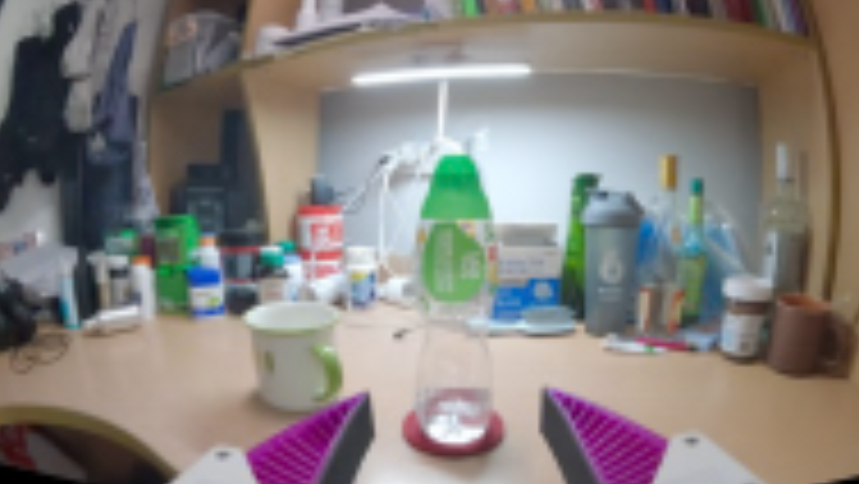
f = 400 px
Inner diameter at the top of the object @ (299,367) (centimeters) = 8.9 centimetres
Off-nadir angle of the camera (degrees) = 83°
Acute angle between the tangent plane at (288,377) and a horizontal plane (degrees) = 85°
